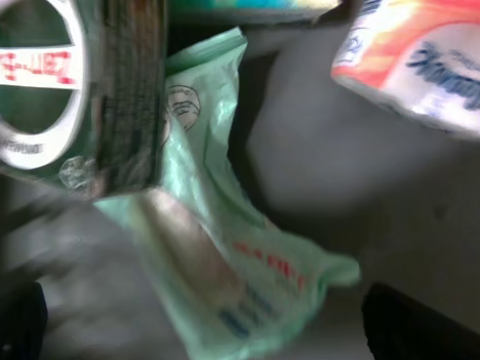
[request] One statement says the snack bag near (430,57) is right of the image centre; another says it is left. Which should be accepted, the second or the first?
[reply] The first
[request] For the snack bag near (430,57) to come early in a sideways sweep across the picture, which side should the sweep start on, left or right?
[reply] Right
